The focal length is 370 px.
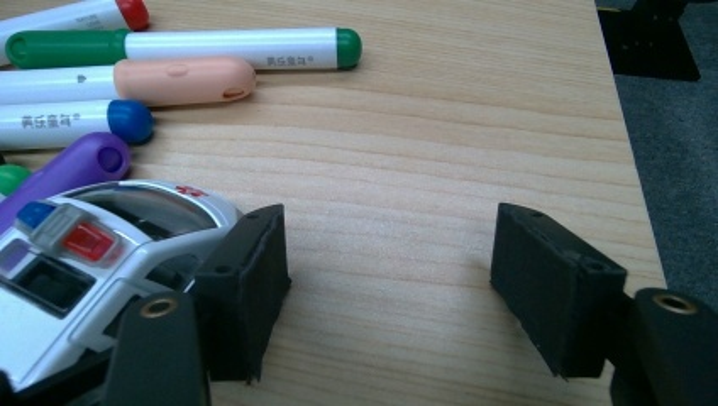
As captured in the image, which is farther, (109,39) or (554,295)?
(109,39)

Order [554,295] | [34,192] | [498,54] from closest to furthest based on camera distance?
[554,295] < [34,192] < [498,54]

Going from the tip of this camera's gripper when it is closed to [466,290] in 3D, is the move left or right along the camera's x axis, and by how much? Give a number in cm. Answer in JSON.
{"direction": "right", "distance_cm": 2.2}

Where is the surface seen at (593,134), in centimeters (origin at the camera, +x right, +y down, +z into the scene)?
(8.7, -2.6, 13.6)

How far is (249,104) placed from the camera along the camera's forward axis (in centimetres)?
14.4

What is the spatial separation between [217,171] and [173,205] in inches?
1.24

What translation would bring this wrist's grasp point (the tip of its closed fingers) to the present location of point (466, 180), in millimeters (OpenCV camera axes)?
(28, -14, 13)

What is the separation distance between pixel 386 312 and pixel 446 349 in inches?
0.72

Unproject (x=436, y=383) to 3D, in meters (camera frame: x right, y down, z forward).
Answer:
(0.020, 0.046, 0.094)

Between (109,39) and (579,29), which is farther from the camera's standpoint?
(579,29)

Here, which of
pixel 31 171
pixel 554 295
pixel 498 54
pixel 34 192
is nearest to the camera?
pixel 554 295

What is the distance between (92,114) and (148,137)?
0.059 feet

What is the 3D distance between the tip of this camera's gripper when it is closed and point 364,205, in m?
0.012

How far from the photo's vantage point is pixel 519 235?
8.0 centimetres

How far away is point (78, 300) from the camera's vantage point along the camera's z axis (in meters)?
0.076

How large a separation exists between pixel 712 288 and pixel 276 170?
1.010m

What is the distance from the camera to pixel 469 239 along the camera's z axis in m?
0.114

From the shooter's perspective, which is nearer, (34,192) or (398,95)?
(34,192)

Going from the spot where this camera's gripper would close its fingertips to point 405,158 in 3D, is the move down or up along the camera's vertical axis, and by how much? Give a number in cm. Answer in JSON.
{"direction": "up", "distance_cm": 2.2}

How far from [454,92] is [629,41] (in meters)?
1.332

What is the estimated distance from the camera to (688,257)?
2.612 feet

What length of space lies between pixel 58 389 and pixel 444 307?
0.085 metres

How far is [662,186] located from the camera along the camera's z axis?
889mm

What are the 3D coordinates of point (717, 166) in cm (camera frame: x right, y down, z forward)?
(89.9, -9.2, 91.8)

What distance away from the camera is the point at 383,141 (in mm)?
134

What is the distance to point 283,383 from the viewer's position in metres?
0.093

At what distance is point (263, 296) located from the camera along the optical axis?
69 millimetres
